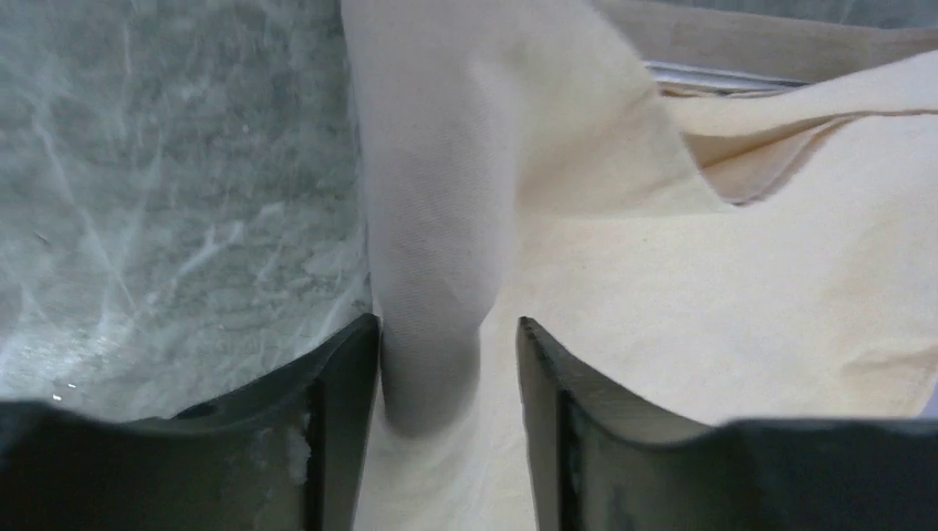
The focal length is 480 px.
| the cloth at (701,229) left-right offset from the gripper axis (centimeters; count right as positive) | +12.0 |
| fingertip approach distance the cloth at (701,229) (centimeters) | 8.3 |
